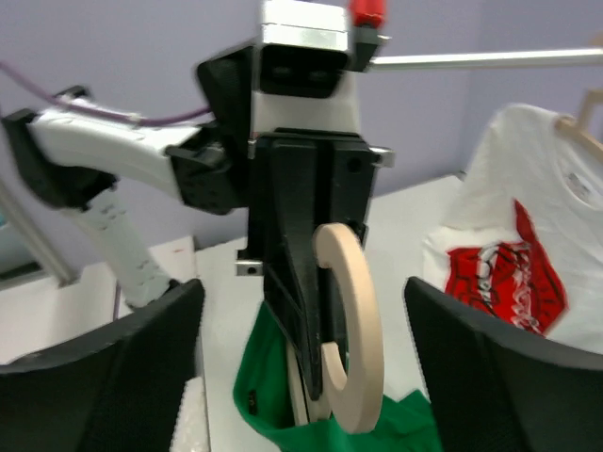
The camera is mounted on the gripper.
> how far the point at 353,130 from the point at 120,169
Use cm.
roughly 27.8 cm
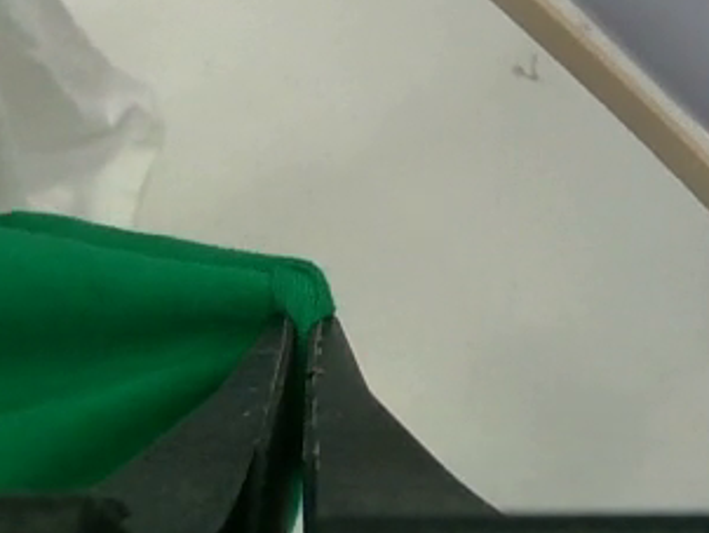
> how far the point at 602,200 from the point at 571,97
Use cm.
roughly 10.3 cm
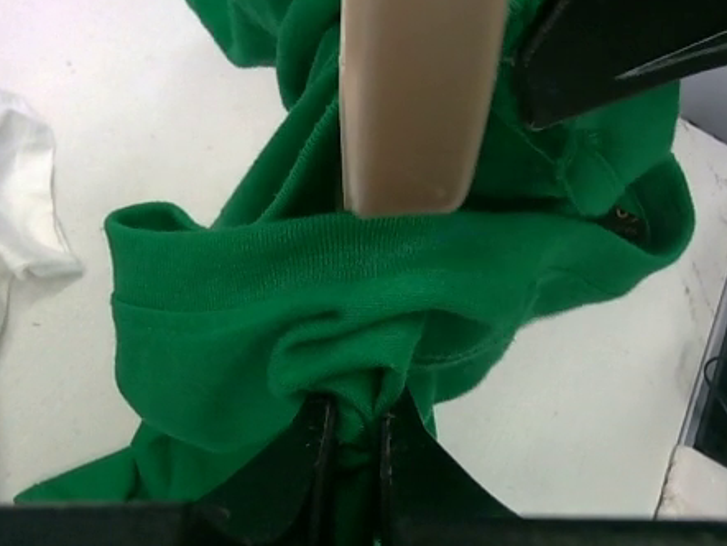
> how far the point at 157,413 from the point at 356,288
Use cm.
roughly 6.7 cm
